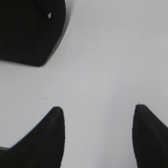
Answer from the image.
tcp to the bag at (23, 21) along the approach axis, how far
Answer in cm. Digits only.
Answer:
26.3
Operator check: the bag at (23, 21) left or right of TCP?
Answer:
left
